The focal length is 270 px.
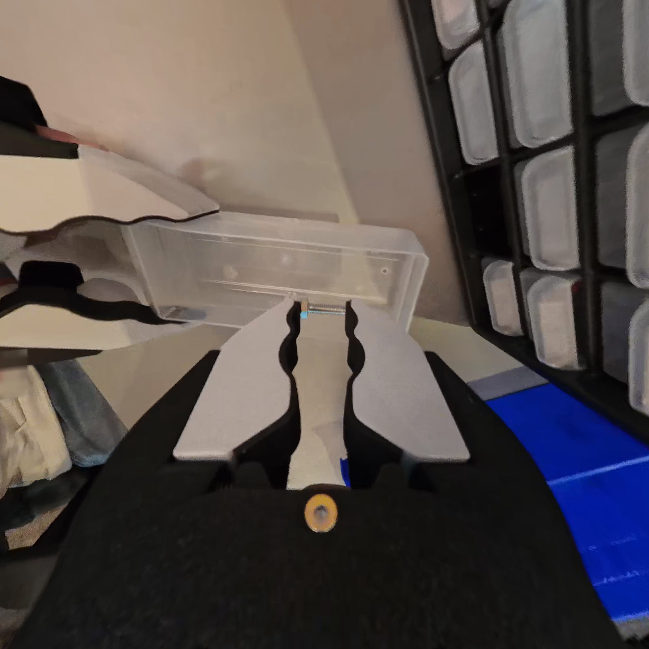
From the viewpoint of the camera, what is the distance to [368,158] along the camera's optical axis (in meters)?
0.21

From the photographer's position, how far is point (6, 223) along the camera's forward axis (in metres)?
0.10

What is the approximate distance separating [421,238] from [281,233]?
141 millimetres

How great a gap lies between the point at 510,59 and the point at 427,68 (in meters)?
0.08

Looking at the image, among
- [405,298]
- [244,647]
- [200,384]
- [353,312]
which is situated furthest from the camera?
[405,298]

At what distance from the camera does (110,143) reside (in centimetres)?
19.5

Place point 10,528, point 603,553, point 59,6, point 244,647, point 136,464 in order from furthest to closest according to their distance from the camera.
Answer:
point 10,528 > point 603,553 > point 59,6 > point 136,464 > point 244,647

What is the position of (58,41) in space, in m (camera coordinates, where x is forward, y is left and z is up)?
(0.175, 0.170, 0.181)

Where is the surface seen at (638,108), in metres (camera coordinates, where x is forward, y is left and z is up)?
(0.090, -0.103, 0.071)

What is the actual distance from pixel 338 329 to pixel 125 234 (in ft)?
0.43

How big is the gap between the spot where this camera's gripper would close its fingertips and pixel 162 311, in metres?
0.09

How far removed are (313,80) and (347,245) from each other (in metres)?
0.15

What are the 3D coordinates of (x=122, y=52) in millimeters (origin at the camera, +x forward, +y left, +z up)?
(178, 132, 178)

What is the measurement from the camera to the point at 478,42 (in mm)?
137

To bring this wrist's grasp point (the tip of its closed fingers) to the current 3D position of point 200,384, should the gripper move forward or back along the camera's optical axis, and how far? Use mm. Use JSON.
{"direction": "back", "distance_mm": 63}

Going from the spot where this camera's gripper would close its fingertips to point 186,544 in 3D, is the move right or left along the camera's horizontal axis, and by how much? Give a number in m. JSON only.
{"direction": "left", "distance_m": 0.022}

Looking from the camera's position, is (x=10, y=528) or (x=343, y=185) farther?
(x=10, y=528)

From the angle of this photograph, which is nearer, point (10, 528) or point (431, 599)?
point (431, 599)

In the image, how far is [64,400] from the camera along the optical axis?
0.35 metres

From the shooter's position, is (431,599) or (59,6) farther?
(59,6)

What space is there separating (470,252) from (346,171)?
0.380ft

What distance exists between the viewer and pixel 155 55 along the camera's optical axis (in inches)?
7.06

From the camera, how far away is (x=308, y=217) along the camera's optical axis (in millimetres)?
219

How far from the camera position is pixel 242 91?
0.19 meters

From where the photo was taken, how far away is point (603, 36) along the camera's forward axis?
0.09 meters

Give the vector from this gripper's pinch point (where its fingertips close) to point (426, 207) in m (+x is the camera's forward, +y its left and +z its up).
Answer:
(0.077, -0.083, 0.085)
